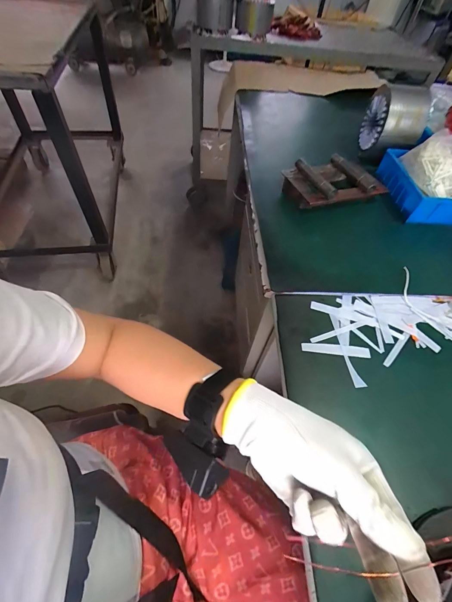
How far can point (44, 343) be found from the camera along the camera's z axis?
0.238 metres

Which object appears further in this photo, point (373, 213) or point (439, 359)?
point (373, 213)

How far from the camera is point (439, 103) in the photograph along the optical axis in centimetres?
72.1

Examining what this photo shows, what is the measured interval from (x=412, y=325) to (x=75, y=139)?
84.76 inches

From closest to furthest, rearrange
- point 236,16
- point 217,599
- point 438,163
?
point 217,599, point 438,163, point 236,16

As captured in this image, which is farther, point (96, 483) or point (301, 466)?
point (96, 483)

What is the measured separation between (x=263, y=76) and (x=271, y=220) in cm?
93.5

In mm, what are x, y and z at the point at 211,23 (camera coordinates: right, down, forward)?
(-58, -1123, 1111)

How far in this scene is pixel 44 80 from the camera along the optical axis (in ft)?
2.467

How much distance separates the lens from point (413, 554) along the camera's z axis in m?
0.164

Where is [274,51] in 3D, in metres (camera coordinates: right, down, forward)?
(0.198, -1.019, 1.123)

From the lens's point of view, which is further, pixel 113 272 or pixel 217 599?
pixel 113 272

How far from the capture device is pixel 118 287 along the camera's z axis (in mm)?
1388

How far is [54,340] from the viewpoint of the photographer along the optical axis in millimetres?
243

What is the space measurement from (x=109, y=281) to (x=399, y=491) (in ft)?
4.465

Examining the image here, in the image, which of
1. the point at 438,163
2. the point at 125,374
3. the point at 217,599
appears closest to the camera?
the point at 125,374

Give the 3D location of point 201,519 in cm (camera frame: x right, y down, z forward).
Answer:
(-3.5, 31.2, 39.3)

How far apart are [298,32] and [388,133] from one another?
119.4 cm

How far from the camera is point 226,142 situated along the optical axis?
182.8 cm

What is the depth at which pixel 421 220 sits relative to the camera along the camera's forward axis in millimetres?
563

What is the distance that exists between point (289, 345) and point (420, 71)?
153.9 cm

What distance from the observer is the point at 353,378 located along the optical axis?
372 millimetres

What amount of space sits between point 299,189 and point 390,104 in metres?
0.295
